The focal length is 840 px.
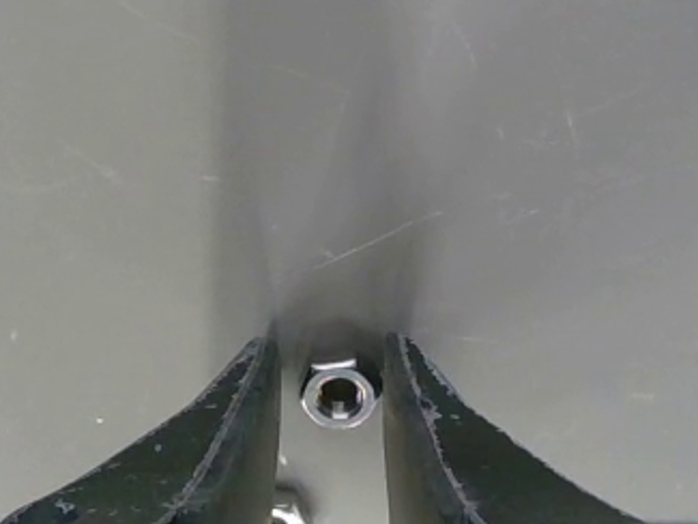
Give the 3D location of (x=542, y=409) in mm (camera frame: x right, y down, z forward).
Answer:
(36, 27, 156)

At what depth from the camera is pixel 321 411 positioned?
0.15 m

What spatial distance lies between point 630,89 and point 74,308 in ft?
0.33

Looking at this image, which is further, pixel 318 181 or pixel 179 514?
pixel 318 181

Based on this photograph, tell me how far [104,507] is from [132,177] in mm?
73

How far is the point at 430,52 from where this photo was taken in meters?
0.13

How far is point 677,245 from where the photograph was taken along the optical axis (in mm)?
143

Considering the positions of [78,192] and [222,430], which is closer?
[222,430]

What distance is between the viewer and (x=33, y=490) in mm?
165

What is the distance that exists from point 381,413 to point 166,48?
75mm

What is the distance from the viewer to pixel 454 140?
0.444ft

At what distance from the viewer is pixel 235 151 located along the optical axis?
0.14 meters

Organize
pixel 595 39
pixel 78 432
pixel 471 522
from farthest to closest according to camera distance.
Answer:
pixel 78 432 → pixel 595 39 → pixel 471 522

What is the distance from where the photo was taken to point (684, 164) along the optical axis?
0.14m

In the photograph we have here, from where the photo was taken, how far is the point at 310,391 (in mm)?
153

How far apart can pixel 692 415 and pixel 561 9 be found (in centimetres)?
8.0

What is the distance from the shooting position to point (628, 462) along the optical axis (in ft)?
0.53

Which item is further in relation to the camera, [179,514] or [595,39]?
[595,39]

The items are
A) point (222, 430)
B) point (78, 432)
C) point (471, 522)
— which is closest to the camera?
point (471, 522)

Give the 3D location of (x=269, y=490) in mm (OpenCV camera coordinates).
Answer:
(-13, 37, 137)

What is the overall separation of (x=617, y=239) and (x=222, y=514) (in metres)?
0.09

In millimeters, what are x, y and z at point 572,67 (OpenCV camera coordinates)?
(35, -30, 130)
